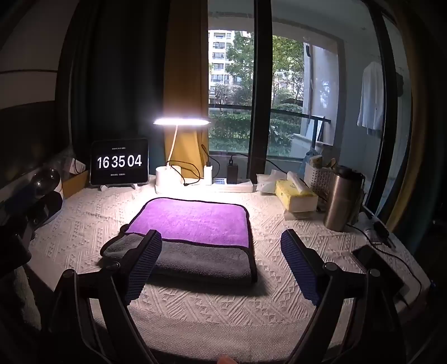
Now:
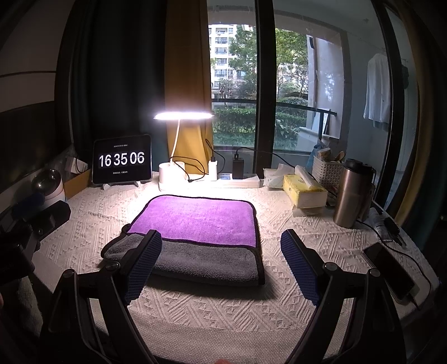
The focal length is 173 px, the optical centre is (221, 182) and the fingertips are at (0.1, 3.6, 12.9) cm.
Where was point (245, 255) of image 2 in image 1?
[238, 255]
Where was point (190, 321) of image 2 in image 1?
[187, 316]
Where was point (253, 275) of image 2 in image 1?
[246, 273]
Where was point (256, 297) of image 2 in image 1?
[250, 294]
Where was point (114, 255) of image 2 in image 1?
[113, 253]
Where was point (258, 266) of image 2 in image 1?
[250, 265]
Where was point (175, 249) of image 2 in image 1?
[172, 249]
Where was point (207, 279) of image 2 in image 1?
[203, 276]
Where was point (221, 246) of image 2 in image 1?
[216, 246]
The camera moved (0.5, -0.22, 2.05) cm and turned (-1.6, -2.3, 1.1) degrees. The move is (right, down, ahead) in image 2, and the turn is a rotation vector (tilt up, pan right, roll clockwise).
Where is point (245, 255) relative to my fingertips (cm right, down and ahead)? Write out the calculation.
Match in image 1: (238, 255)
Lens distortion: small
Corrected for the turn = (238, 255) rotated by (1.6, 2.3, -1.1) degrees = (246, 249)
Parallax in y = 249 − 255 = -6 px, too small to triangulate
Depth ≈ 29.2 cm
Right of the camera ≈ 4.3 cm
Down from the camera ≈ 13.2 cm
Offset = (right, down, depth) − fingertips = (4.3, 13.2, 29.2) − (0.1, 3.6, 12.9) = (4.2, 9.6, 16.3) cm
Between the fingers? no
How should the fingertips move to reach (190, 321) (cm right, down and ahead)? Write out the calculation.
Match in image 1: (187, 316)
Lens distortion: too large to triangulate
Depth ≈ 18.1 cm
Right of the camera ≈ -4.3 cm
Down from the camera ≈ 19.4 cm
Offset = (right, down, depth) − fingertips = (-4.3, 19.4, 18.1) − (0.1, 3.6, 12.9) = (-4.4, 15.8, 5.2) cm
Between the fingers? no
